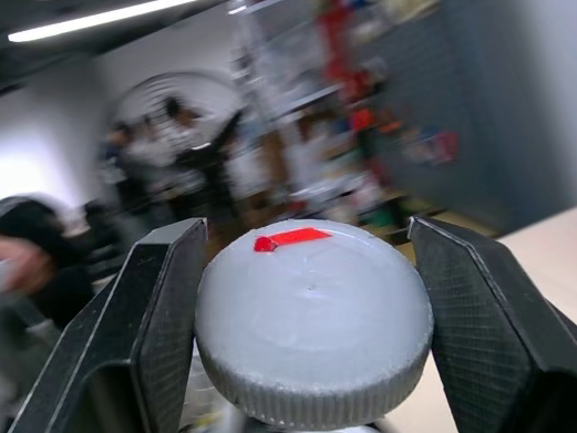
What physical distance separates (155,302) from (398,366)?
4.1 centimetres

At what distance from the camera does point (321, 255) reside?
0.310 feet

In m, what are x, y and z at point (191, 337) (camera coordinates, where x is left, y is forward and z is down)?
(0.018, 0.082, 0.023)

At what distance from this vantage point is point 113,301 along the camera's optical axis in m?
0.064

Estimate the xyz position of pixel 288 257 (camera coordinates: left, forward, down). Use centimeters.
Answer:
(0.0, 9.4, 0.9)

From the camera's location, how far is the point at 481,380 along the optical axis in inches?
2.63

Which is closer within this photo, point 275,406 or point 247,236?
point 275,406

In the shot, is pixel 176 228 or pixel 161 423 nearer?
pixel 161 423

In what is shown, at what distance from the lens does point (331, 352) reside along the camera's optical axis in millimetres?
74

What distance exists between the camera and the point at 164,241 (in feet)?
0.255

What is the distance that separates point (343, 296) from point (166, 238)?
0.116 feet

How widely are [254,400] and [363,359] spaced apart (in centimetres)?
1.9

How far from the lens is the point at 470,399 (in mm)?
70

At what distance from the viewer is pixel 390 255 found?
9.6cm

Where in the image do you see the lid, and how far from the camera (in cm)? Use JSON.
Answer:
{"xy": [313, 321], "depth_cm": 8.0}

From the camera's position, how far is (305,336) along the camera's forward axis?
7.7 centimetres
